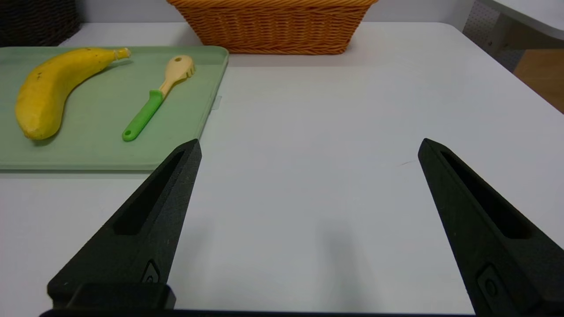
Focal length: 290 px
- Compute the depth difference, the point at (34,35) minus the banana at (53,84). [cm] Answer in a sentence.
- The point at (34,35) is 14.7 cm farther back.
- Give the 3D distance separating the banana at (53,84) and the point at (143,33). [cm] Tell me briefly.
- Looks like 26.8 cm.
- Depth order question: does the point at (270,23) come after the point at (189,116) going away from the camera?
- Yep.
- Depth estimate for the point at (350,23), please. [cm] Tell me briefly.
- Somewhere near 39.6 cm.
- From where this photo was taken, how far away is the point at (143,33)? [cm] Tell me briefly.
- Looks like 53.6 cm.
- Which one is deeper in the image, the point at (362,97) or the point at (37,223)? Answer in a sentence.
- The more distant is the point at (362,97).
